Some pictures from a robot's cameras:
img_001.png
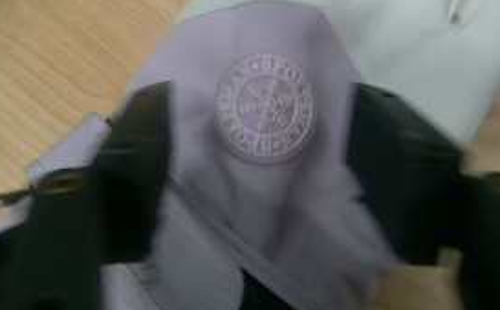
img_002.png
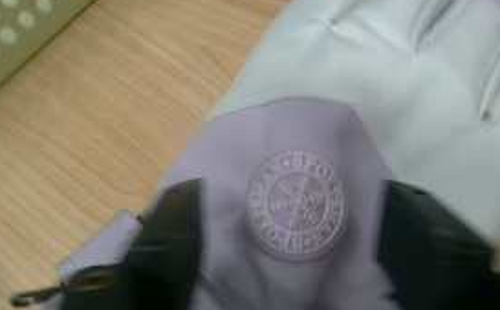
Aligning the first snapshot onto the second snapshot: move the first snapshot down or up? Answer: down
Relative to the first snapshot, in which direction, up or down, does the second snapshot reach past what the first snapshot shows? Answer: up
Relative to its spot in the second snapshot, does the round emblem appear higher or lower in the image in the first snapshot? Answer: higher
